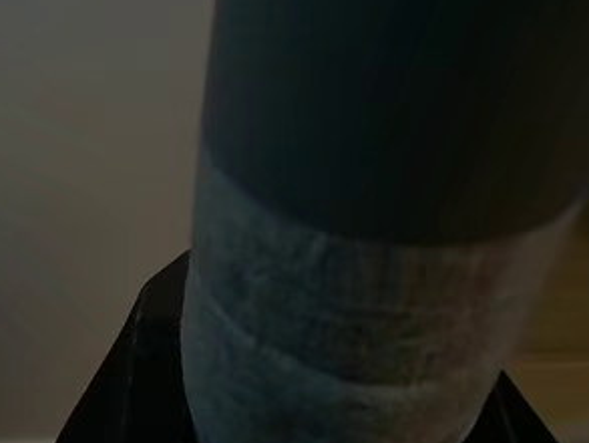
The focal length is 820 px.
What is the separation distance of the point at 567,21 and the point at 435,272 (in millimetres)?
17

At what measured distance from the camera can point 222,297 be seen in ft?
0.19

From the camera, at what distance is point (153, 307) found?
0.258 ft

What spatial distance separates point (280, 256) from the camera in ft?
0.18

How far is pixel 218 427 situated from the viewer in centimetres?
6.3

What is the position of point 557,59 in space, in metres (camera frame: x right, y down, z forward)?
(0.015, -0.009, 0.048)

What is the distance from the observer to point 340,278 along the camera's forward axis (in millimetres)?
53

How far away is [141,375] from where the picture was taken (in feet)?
0.23

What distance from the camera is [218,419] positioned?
0.06 m

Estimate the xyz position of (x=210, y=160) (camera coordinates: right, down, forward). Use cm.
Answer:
(-0.6, -0.4, 5.6)

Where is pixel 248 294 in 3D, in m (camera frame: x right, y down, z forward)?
(-0.003, 0.005, 0.056)

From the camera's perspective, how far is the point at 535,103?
49 mm

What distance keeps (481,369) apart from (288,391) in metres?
0.01

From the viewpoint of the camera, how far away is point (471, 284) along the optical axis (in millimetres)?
54
